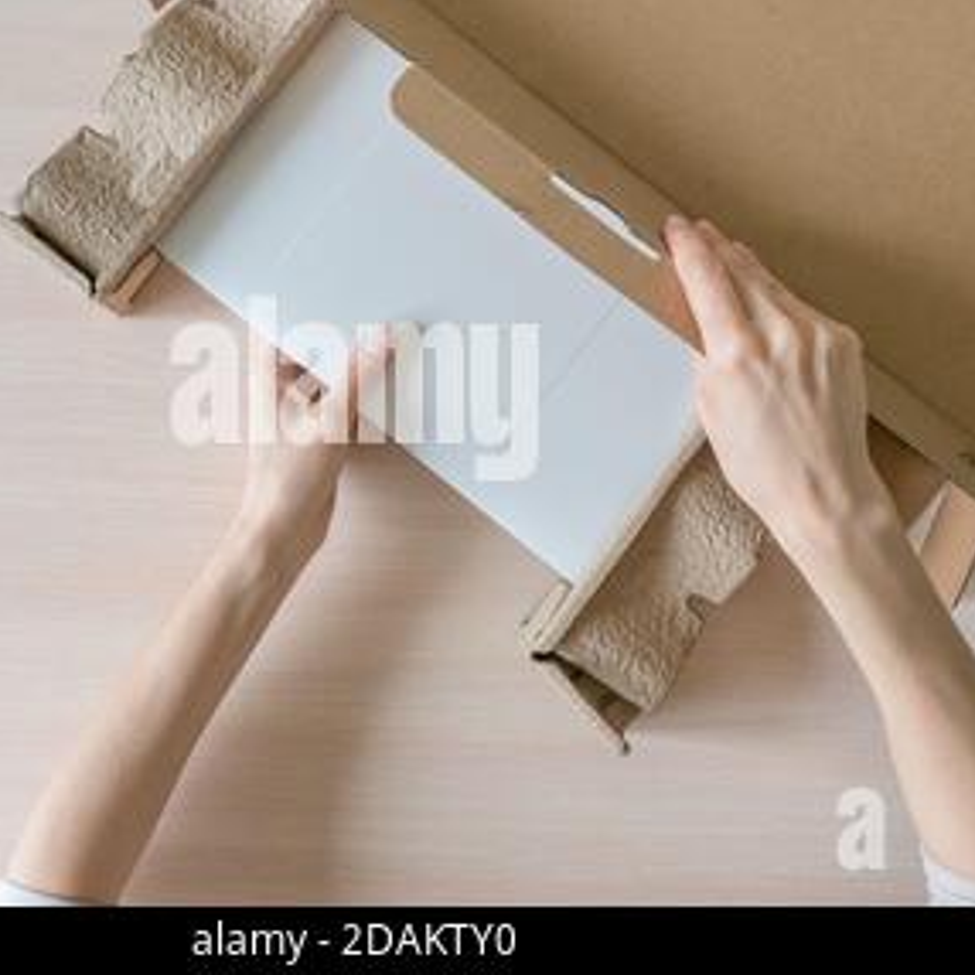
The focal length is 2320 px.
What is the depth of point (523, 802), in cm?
116.3
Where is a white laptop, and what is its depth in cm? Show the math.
Position in the image: (431, 271)
Endpoints: (253, 121), (663, 489)
Size in the image = √((663 − 253)² + (489 − 121)²) = 551 px
Real size ≈ 27.0 cm
Depth = focal length × real size ÷ size in the image = 2320 × 27.0 ÷ 551 = 113.7 cm
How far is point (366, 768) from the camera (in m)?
1.165
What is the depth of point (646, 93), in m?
0.983
